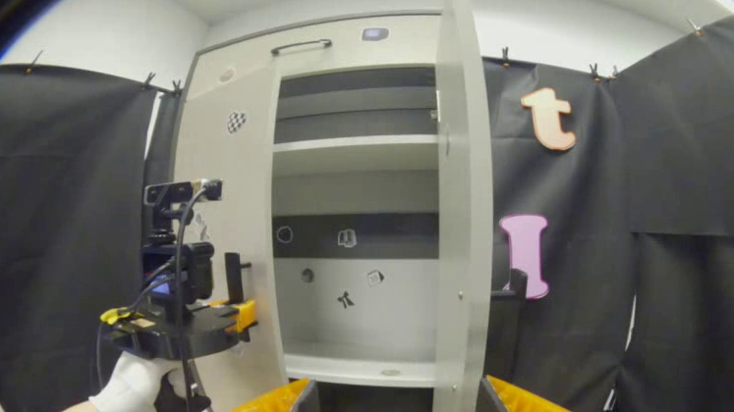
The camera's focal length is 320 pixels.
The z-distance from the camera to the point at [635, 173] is 82 cm.
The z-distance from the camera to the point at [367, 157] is 56 cm.
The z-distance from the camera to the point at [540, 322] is 89 cm.
